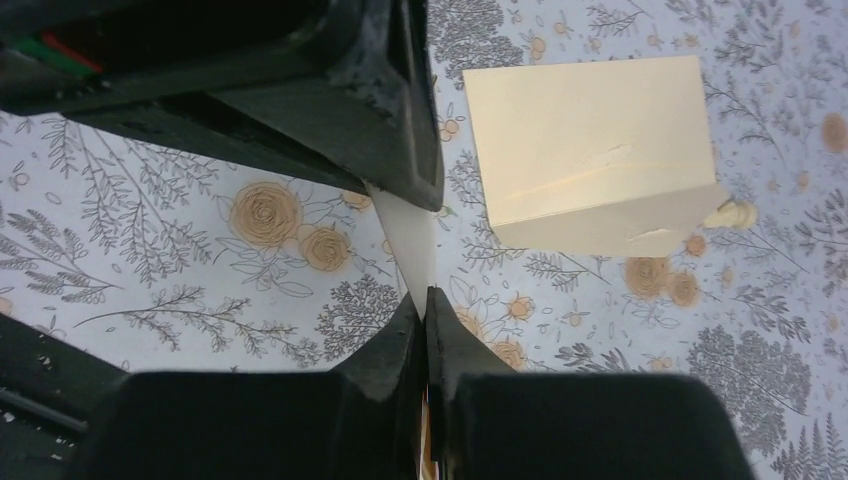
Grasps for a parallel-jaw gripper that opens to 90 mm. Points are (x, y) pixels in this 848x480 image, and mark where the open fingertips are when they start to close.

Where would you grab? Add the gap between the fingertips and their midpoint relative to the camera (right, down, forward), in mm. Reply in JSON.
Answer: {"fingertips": [[720, 241], [723, 187]], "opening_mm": 46, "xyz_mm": [251, -26, 365]}

